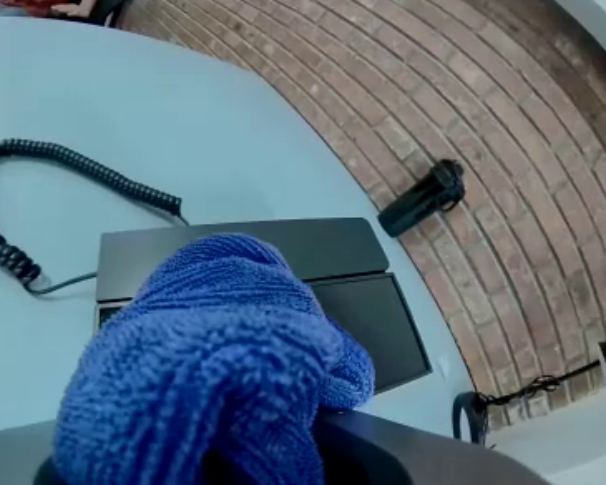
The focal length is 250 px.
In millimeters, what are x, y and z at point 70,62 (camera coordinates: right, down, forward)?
(-295, -268, 213)

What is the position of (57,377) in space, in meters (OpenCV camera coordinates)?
(-0.122, 0.070, 0.077)

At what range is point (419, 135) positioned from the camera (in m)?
0.594

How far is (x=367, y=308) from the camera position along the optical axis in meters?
0.157

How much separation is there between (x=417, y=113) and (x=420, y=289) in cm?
41.0

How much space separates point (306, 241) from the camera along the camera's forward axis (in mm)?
167

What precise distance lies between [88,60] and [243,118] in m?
0.273

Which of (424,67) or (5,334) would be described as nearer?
(5,334)

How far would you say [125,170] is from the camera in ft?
0.605

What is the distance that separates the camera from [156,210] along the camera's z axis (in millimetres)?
185

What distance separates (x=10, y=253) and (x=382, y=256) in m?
0.240

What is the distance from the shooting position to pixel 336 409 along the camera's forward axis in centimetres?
8.1

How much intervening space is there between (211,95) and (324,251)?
408mm

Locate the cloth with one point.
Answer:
(196,401)

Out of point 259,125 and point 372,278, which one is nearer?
point 372,278

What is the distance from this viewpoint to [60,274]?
105 mm

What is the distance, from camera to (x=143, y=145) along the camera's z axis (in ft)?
0.715

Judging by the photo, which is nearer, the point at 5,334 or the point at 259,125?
the point at 5,334
